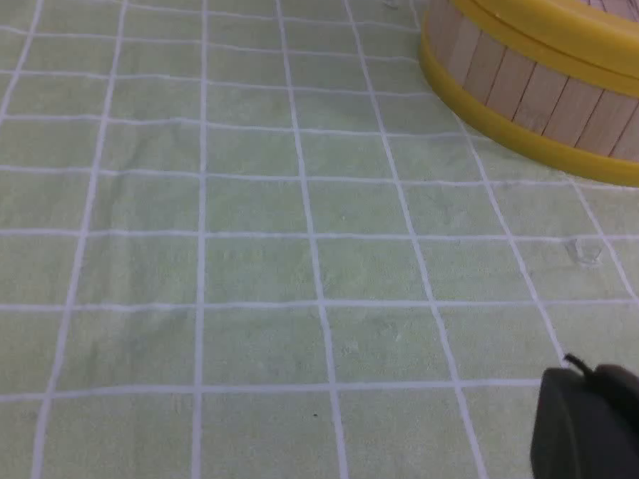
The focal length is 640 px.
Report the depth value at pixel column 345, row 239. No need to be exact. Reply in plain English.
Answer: The range from the camera to pixel column 345, row 239 is 0.29 m.
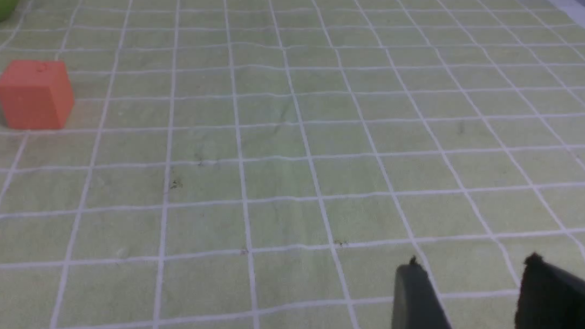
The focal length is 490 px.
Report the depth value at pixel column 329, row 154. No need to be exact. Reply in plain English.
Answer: The range from the camera to pixel column 329, row 154 is 0.36 m.
